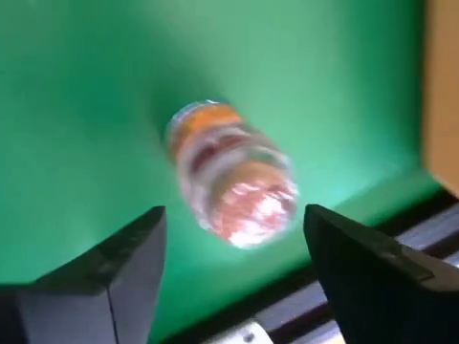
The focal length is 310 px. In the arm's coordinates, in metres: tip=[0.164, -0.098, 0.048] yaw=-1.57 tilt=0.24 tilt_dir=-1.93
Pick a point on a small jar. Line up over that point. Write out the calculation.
Small jar: pixel (231, 175)
Going straight down, the gripper lands at: (234, 225)
Gap right in the picture: about 0.000 m
Gap up in the picture: about 0.018 m
Picture right, in the arm's axes = (cos(yaw), sin(yaw)) = (cos(-1.57), sin(-1.57)) = (0.001, -1.000)
Picture up, in the arm's axes = (-sin(yaw), cos(yaw)) = (1.000, 0.001)
Move = gap right * picture right + gap up * picture up = 0.000 * (0.001, -1.000) + 0.018 * (1.000, 0.001) = (0.018, 0.000) m
Goal = tip + move = (0.164, -0.098) + (0.018, 0.000) = (0.182, -0.098) m
Distance to move = sqrt(0.018^2 + 0.000^2) = 0.018 m
Lined up before the move (within 0.02 m)? 0.018 < 0.02, so yes
